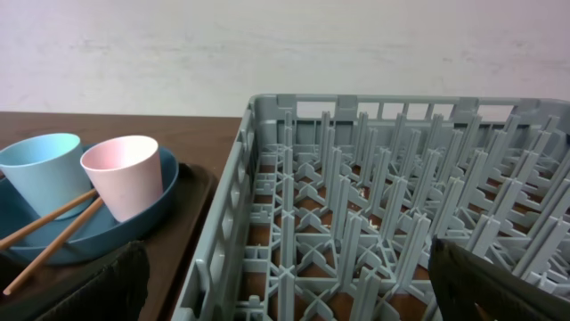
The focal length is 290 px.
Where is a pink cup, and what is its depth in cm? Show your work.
Pixel: (118, 170)
Edge pixels: (98, 190), (158, 155)
Size in pixels = √((158 − 98)² + (190 − 155)²) = 69 px
Physical size ≈ 6.9 cm
Depth = focal length × physical size / size in pixels = 290 × 6.9 / 69 = 29.0 cm
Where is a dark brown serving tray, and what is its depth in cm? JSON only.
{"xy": [171, 240], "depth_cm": 31.3}
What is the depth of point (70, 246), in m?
0.255
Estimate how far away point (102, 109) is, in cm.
62.2
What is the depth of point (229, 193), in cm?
24.7
